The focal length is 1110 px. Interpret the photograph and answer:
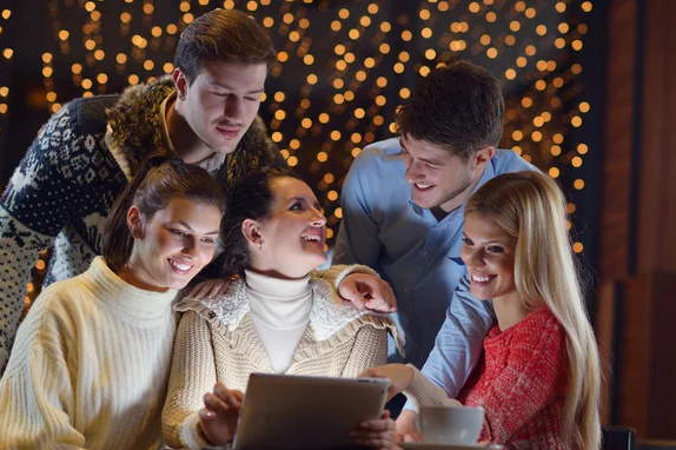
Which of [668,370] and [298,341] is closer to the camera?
[298,341]

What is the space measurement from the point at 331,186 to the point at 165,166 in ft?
6.73

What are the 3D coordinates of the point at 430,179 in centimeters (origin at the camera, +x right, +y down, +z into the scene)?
(20, -10, 242)

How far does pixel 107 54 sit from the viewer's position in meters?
4.14

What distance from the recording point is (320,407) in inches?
60.0

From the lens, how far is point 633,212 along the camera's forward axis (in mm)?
4127

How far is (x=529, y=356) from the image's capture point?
78.1 inches

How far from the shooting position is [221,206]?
2.15 metres

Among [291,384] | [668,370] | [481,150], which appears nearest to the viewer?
[291,384]

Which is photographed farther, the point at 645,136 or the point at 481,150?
the point at 645,136

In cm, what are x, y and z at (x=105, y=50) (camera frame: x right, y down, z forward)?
(-87, -65, 414)

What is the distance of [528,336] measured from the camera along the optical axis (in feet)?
6.61

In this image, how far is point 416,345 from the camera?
2.63 m

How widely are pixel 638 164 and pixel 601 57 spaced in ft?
1.42

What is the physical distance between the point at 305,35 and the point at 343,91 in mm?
252

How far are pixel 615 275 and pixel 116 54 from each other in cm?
204

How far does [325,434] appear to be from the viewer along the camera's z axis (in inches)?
61.2

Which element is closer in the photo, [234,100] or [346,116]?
[234,100]

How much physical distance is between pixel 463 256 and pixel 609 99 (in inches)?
89.6

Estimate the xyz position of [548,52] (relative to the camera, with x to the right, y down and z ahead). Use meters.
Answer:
(0.79, -0.65, 4.19)

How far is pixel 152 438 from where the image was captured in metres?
2.10

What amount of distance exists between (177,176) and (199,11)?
2.15 metres

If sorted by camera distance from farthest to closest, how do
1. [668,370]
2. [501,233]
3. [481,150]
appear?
[668,370] > [481,150] > [501,233]
